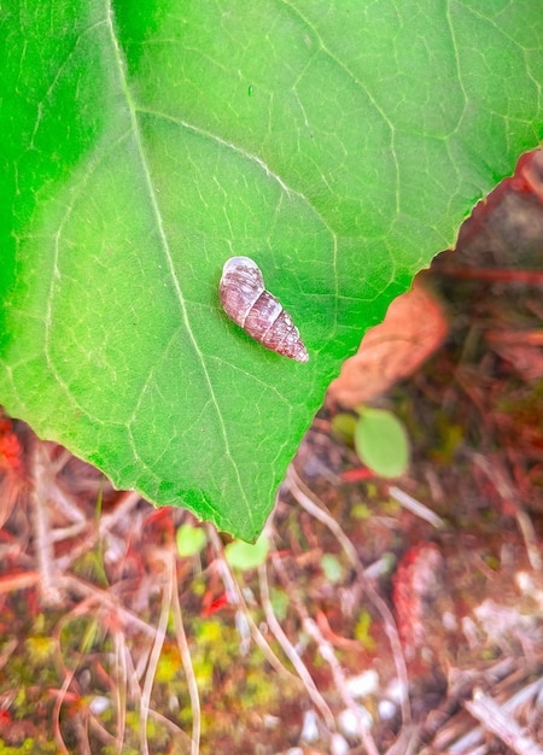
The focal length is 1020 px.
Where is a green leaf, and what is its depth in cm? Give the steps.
Pixel: (381, 443)
Opposite edges: (367, 408), (397, 477)
Apparent size = √((397 - 367)² + (477 - 408)²) = 75 px
Real size ≈ 1.3 cm
Depth = focal length · real size / apparent size = 1020 · 1.3 / 75 = 17.7 cm
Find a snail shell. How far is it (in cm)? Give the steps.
Pixel: (258, 309)
Opposite edges: (225, 263), (299, 361)
Apparent size = √((299 - 225)² + (361 - 263)²) = 123 px
Real size ≈ 1.5 cm
Depth = focal length · real size / apparent size = 1020 · 1.5 / 123 = 12.4 cm
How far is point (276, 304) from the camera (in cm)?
12.5
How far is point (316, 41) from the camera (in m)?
0.125
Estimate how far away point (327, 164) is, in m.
0.126
